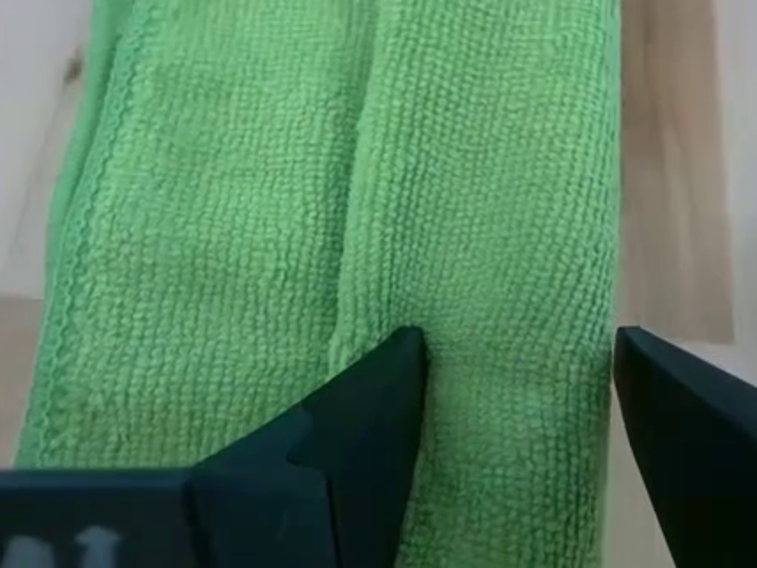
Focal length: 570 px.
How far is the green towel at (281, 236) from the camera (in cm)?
10.5
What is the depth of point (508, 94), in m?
0.11
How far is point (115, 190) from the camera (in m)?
0.10
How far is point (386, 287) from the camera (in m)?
0.10
